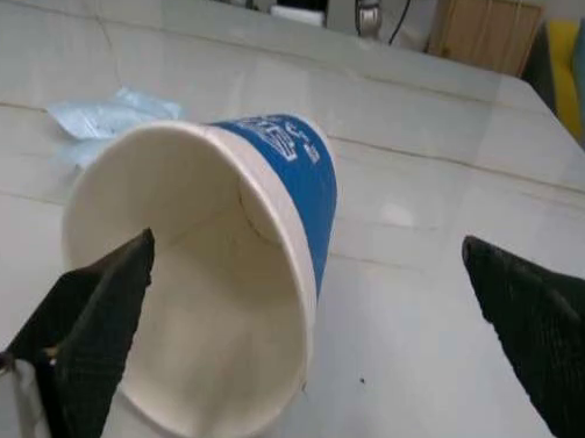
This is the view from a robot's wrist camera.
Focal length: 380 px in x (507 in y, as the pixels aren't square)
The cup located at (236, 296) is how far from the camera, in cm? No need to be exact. 16 cm.
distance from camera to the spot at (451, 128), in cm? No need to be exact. Close to 43 cm.
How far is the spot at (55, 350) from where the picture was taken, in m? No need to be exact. It's about 0.07 m away.
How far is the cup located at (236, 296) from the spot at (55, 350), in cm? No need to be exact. Just about 10 cm.
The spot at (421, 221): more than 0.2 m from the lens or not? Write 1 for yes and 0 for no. 1
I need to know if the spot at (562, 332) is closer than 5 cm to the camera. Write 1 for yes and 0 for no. 0
